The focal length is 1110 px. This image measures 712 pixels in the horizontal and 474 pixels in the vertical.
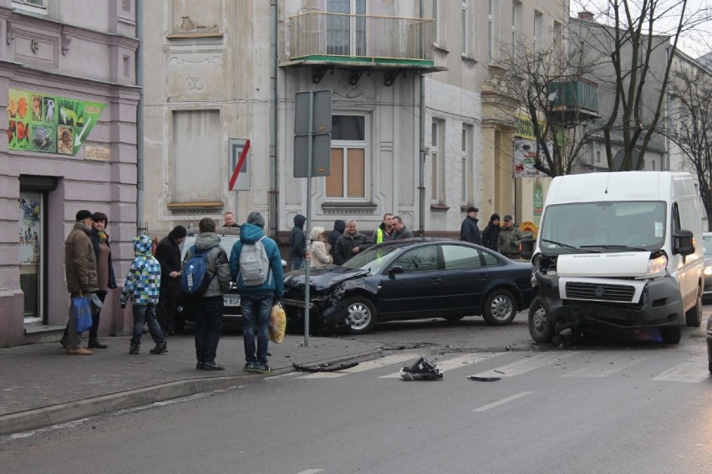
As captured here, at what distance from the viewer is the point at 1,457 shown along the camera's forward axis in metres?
8.52

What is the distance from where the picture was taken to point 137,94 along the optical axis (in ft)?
59.1

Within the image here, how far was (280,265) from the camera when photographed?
13.1 meters

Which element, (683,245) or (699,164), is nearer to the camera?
(683,245)

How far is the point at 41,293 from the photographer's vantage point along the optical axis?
16.5 meters

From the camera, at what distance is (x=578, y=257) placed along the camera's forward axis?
1584 cm

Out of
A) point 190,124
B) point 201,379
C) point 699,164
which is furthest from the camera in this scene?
point 699,164

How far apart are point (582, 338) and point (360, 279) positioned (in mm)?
3643

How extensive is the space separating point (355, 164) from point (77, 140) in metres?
11.3

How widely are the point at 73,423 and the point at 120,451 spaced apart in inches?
64.7

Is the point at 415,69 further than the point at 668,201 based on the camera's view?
Yes

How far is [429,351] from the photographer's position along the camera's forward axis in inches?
633

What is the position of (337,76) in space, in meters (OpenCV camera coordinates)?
(-0.46, -3.91, 27.12)

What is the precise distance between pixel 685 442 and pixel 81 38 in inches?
459

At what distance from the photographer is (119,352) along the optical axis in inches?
587

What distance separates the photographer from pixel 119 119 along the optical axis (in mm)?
17594

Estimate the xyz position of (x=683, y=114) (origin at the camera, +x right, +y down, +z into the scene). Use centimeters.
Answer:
(1464, -550, 4984)

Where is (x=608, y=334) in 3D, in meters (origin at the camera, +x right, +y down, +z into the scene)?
(4.01, 1.55, 17.69)

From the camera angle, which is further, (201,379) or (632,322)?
(632,322)

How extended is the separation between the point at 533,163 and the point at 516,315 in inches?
502

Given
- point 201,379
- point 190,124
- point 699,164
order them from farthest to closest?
point 699,164 > point 190,124 > point 201,379

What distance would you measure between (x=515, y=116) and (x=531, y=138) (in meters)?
1.57

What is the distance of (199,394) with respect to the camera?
12.0 metres
